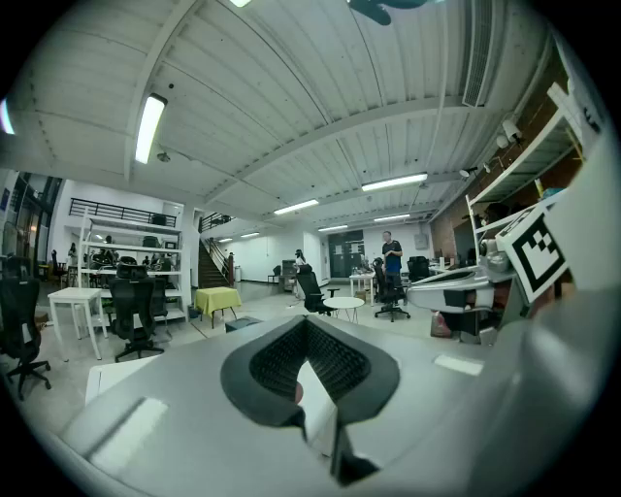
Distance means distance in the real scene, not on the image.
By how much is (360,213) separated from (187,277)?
5.575 meters

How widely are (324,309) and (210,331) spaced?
1996 millimetres

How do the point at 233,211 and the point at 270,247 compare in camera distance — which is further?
the point at 270,247

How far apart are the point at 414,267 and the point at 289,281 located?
13.317ft

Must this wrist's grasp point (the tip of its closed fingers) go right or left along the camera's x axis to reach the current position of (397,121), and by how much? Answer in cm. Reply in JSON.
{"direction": "right", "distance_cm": 104.5}

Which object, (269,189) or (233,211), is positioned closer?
(269,189)

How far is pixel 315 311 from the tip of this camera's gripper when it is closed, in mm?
2308

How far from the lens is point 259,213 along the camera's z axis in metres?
4.739

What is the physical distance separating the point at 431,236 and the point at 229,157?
24.451 feet

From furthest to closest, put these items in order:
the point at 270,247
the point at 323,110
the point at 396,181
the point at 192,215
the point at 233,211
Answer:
the point at 270,247, the point at 233,211, the point at 192,215, the point at 396,181, the point at 323,110

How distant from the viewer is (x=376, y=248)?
588.2cm

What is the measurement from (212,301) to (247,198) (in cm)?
264.2

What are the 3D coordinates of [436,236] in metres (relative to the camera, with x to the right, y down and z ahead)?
(5.396, -0.376, 4.900)

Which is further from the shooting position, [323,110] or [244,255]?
[244,255]

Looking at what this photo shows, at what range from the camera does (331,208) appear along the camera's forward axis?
4.605 metres

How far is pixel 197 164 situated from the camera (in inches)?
66.73

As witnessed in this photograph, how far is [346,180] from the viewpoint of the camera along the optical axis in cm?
298.3

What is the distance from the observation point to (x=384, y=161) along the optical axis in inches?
90.22

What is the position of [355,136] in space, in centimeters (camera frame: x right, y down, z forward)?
(71.4, -157.9, 176.9)

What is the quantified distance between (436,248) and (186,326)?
26.840ft

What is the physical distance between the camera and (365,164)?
242.6cm

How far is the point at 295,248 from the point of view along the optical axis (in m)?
5.567

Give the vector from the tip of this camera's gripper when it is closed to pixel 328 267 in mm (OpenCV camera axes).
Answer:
(983, 931, 6321)

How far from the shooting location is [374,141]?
1828 millimetres

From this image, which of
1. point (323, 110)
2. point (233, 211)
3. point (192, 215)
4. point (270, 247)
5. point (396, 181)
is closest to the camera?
point (323, 110)

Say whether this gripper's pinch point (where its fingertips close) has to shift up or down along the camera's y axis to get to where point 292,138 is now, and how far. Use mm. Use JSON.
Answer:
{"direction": "up", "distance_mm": 1584}

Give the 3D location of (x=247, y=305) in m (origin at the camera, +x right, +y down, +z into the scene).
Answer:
(-1.632, 1.682, 3.777)
